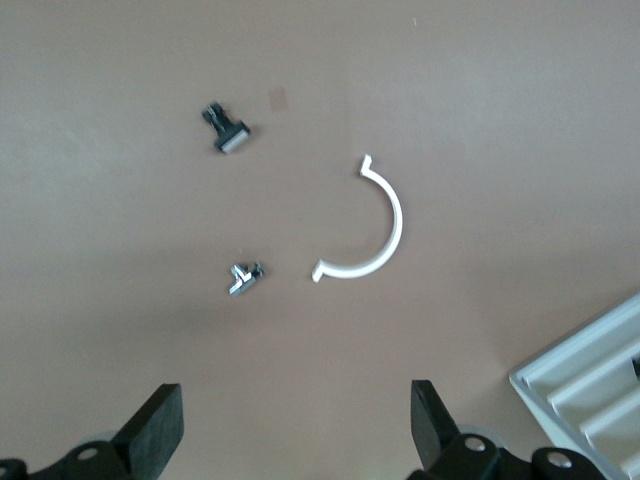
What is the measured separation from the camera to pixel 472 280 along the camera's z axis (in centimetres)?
60.1

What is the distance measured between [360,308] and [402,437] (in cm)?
24.2

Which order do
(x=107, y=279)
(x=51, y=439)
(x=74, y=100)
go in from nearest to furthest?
(x=74, y=100) → (x=107, y=279) → (x=51, y=439)

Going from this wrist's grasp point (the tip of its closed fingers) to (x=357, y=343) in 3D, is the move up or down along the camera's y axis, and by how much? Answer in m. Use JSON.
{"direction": "down", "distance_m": 0.095}

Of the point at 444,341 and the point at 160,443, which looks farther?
the point at 444,341

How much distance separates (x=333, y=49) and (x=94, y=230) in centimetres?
43.1

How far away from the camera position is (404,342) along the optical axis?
616 mm

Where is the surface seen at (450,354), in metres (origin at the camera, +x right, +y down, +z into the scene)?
(0.205, 0.178, 0.623)

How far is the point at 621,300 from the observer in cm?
61.4

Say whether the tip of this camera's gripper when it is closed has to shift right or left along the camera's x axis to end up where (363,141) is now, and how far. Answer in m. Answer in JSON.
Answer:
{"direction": "right", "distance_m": 0.068}

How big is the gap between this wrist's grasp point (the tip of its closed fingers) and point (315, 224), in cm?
42.2

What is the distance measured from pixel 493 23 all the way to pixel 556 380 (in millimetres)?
538

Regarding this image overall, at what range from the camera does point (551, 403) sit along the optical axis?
21.26 inches

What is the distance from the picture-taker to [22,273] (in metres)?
0.58

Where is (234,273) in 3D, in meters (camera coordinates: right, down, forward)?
(-0.132, 0.043, 0.579)

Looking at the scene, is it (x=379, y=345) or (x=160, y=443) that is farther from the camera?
(x=379, y=345)

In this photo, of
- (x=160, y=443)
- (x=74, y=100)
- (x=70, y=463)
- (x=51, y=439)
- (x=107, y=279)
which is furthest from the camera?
(x=51, y=439)

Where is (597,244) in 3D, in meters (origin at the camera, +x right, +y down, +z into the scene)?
(0.426, 0.000, 0.596)

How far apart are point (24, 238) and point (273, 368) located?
0.42 m

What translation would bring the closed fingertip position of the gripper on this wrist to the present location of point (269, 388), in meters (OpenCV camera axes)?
(-0.076, 0.170, 0.459)

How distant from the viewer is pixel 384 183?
0.56 m

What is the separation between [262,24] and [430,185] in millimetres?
324

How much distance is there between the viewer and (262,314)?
0.60 meters

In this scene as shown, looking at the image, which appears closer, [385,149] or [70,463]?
[70,463]

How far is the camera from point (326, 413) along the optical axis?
2.086 feet

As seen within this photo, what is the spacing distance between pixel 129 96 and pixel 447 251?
0.51 m

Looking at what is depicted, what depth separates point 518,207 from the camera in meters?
0.58
